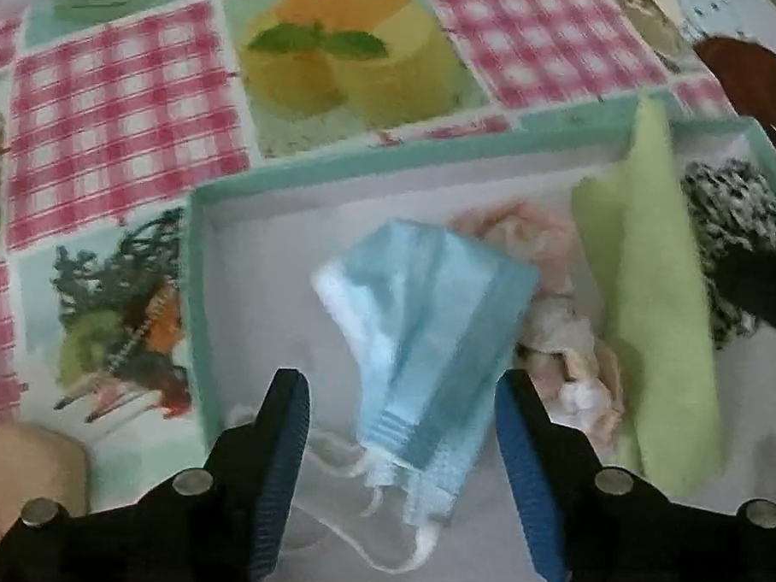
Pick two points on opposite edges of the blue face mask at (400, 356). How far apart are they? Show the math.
Real size ≈ 7.4 cm
Edge pixels: (368, 454), (443, 228)
Size in the image = sqrt((443 - 368)^2 + (454 - 228)^2) = 238 px
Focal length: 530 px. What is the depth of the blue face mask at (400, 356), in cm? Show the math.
Distance from the camera = focal length * real size / size in the image = 530 * 7.4 / 238 = 16.5 cm
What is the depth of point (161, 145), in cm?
21.7
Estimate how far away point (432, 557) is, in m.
0.160
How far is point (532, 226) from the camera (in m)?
0.200
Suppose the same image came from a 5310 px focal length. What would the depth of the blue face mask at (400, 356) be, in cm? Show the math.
Distance from the camera = focal length * real size / size in the image = 5310 * 7.4 / 238 = 165.1 cm
